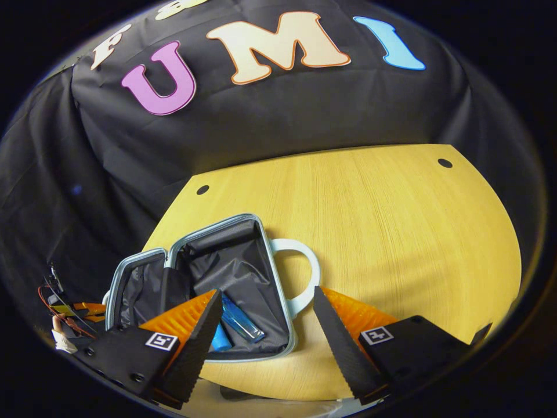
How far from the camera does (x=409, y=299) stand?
22.6cm

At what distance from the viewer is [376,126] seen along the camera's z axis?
0.53m

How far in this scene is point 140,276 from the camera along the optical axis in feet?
1.09

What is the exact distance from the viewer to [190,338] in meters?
0.07

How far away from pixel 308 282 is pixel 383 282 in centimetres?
14.1

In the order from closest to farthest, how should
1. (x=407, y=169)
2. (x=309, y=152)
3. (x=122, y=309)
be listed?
(x=122, y=309) < (x=407, y=169) < (x=309, y=152)

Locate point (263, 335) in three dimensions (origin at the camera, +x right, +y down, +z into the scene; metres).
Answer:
(-0.018, 0.221, 0.226)

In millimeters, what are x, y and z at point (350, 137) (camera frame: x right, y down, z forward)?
(258, -289, 585)

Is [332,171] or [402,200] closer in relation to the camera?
[402,200]

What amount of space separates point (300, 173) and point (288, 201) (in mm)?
143

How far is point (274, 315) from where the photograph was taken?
0.821 ft

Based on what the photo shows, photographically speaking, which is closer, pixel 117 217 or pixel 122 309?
pixel 122 309

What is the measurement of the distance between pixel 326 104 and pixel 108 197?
3.722ft

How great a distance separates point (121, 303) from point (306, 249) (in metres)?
0.47

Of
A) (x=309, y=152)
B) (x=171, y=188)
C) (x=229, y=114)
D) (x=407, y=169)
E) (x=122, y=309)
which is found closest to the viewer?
(x=122, y=309)

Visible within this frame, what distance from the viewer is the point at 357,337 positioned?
0.07m

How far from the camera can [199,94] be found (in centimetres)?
47.3

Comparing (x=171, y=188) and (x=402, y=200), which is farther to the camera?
(x=171, y=188)

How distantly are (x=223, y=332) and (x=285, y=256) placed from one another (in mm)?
209

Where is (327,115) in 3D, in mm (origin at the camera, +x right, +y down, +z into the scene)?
(167, -348, 531)

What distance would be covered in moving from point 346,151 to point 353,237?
416mm

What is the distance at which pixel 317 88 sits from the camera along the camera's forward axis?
0.46 metres

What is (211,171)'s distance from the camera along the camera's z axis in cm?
77.6
